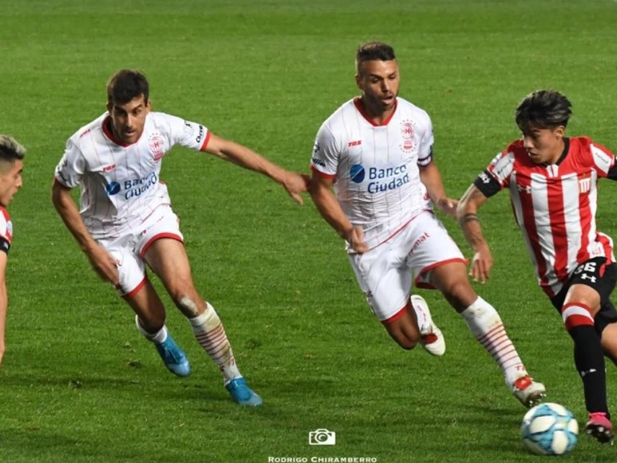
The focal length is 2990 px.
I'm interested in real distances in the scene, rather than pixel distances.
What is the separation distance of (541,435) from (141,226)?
12.7 feet

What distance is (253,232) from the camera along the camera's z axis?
86.2 feet

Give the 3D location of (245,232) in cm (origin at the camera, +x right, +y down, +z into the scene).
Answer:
(-55, 1, 2619)

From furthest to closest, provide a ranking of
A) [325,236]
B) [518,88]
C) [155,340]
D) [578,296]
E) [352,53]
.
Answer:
1. [352,53]
2. [518,88]
3. [325,236]
4. [155,340]
5. [578,296]

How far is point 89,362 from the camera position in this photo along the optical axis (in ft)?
60.1

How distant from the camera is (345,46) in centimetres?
5218

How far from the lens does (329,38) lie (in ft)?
179

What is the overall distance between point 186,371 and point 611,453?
4.06 m

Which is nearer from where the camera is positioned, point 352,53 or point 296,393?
point 296,393

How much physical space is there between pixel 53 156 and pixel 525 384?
61.7 feet

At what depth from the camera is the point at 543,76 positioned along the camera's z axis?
44640mm

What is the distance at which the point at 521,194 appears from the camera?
51.2ft

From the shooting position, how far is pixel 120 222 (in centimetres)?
1718

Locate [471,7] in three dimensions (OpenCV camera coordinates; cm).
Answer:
(352, -483, 6455)

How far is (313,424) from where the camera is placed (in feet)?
50.8

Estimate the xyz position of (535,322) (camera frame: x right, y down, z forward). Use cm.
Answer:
(154, 62, 2021)

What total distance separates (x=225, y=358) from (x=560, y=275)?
210 cm

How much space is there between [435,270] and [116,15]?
46472 millimetres

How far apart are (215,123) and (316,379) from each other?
2043 cm

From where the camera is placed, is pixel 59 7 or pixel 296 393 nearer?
pixel 296 393

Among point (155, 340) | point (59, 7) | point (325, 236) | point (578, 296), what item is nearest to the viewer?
point (578, 296)

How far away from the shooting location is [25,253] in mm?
24605
